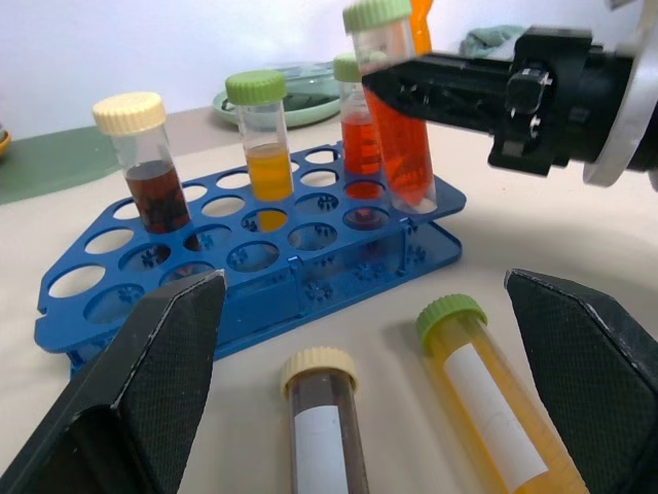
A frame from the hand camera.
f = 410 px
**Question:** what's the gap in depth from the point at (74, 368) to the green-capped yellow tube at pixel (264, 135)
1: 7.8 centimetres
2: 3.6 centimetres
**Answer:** 2

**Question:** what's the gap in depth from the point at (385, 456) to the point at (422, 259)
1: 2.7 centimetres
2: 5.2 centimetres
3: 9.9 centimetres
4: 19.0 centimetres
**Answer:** 3

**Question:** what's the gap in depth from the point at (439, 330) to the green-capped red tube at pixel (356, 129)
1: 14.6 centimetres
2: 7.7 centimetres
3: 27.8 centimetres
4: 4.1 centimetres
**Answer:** 2

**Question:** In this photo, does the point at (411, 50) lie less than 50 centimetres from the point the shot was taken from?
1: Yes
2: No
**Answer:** 1

